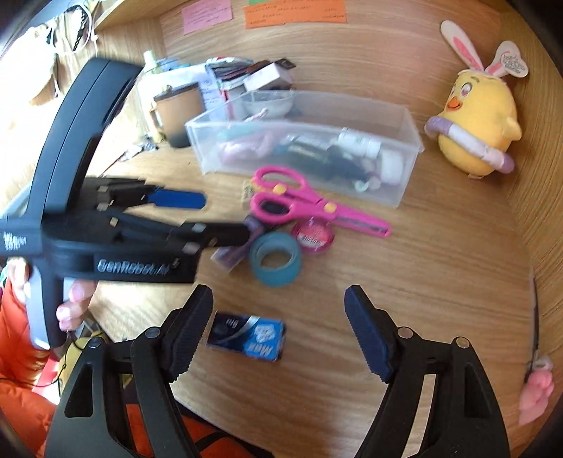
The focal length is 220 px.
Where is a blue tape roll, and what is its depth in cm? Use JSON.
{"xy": [272, 242], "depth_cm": 17.1}
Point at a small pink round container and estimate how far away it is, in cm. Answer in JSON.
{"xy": [313, 234], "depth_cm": 17.6}
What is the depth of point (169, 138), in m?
0.348
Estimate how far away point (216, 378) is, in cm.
11.5
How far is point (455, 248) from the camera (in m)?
0.160
